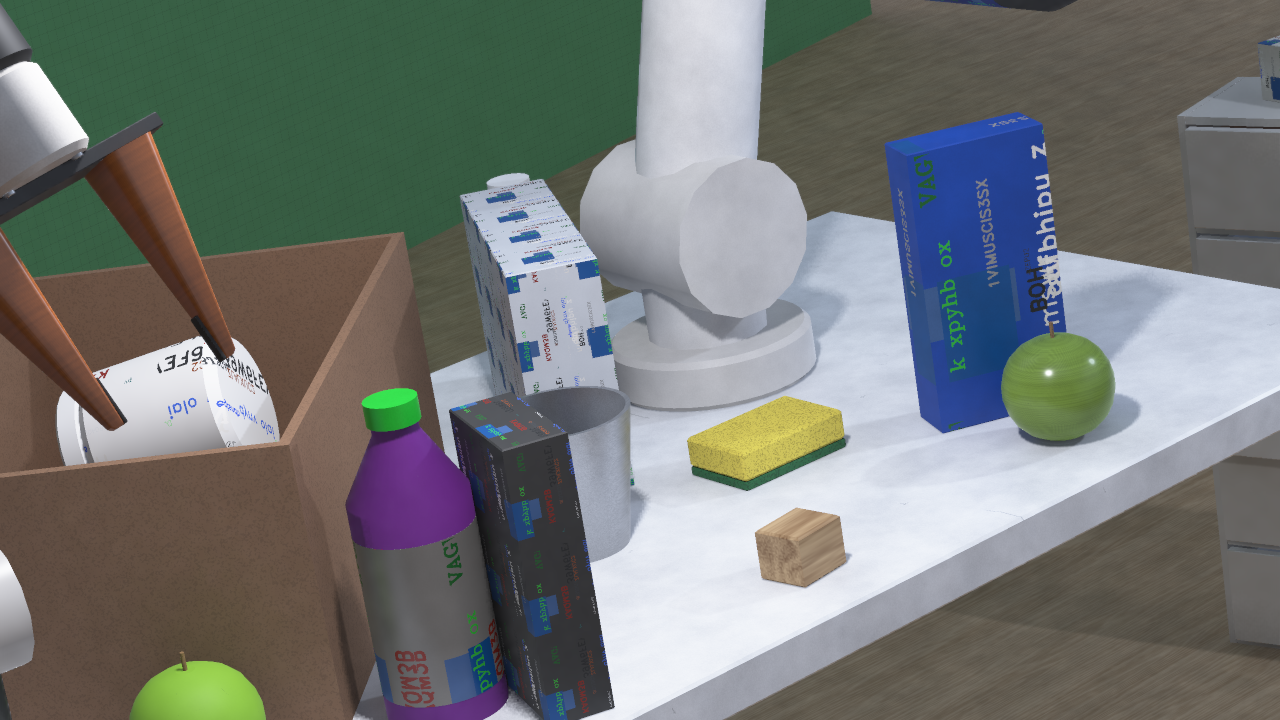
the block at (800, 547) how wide approx. 0.05 m
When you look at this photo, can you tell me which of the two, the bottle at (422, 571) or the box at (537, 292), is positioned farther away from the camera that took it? the box
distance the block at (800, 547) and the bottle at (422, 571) approx. 0.24 m
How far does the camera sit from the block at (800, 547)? approx. 1.77 m
